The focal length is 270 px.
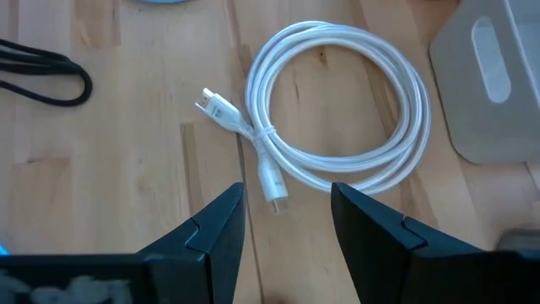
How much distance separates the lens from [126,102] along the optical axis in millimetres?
226

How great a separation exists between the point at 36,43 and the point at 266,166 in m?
0.226

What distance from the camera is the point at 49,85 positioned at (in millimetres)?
226

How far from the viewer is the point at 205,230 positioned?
2.67 inches

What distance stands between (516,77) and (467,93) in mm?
40

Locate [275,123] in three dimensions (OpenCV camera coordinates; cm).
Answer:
(0.7, -2.2, 22.5)

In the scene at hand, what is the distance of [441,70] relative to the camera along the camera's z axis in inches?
8.85

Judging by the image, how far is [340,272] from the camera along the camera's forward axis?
0.202 metres

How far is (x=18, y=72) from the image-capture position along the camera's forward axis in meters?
0.225

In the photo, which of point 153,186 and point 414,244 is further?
point 153,186

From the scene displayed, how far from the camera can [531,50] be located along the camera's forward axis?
243 millimetres

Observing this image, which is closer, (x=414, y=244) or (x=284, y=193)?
(x=414, y=244)

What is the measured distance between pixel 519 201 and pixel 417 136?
0.321 feet

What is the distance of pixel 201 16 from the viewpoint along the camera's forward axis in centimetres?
24.5

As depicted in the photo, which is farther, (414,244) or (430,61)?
(430,61)

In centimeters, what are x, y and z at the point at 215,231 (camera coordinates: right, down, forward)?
(-1.2, 2.0, 6.7)

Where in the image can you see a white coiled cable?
[337, 111]

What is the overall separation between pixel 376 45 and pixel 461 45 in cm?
6.0
